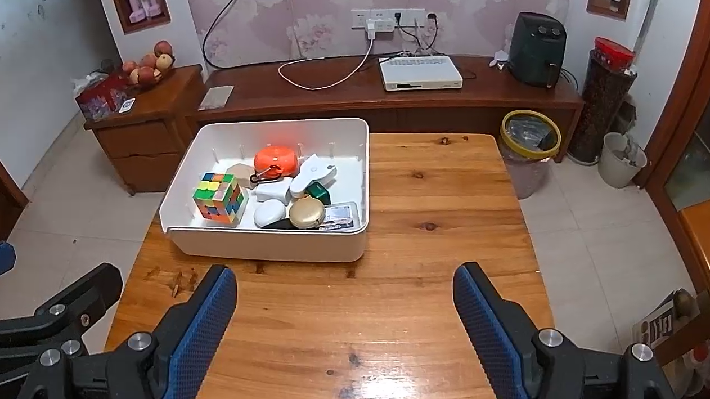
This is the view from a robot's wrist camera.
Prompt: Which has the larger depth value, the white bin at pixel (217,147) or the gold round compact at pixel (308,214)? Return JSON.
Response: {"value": "white bin"}

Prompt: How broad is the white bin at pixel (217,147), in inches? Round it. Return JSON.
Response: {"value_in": 13}

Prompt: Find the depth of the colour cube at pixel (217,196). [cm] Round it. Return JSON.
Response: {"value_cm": 49}

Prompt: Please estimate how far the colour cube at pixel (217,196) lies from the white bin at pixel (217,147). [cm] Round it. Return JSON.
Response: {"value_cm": 19}

